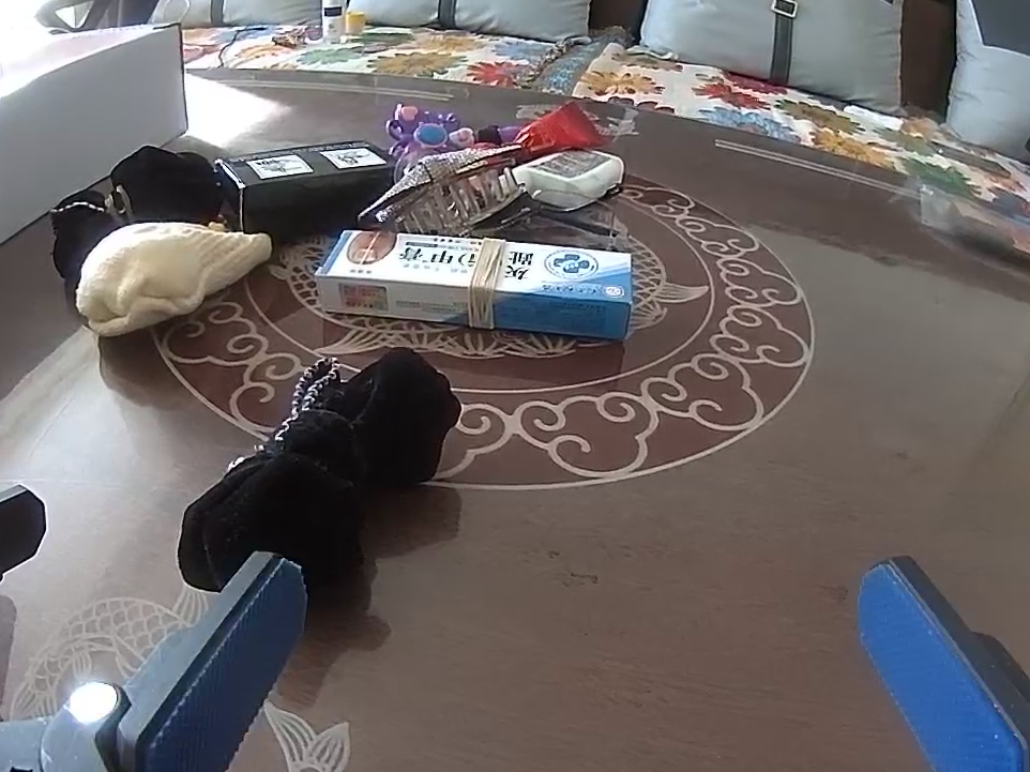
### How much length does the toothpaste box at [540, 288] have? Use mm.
142 millimeters

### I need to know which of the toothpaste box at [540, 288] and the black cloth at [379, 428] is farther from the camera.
The toothpaste box

